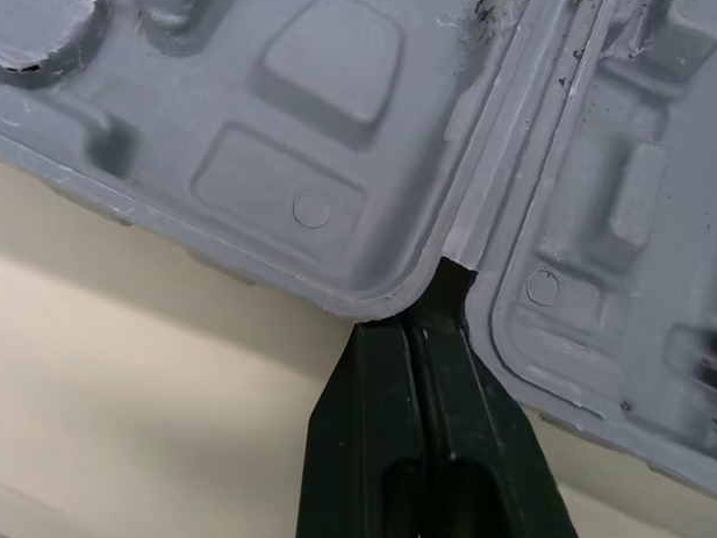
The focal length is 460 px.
Give the 3D distance separating the spot at pixel [149, 389] and the spot at pixel [389, 153]. Roughly is fine.
8 cm
How far does the spot at pixel [88, 79] lie from the point of view of this shot? Roughly is fine.
9 cm
Say how far the spot at pixel [88, 79] is from the spot at pixel [399, 181]. Roughly is fine.
6 cm
How far is the spot at pixel [623, 198] from the spot at pixel [628, 380]? Roughly is fine.
4 cm
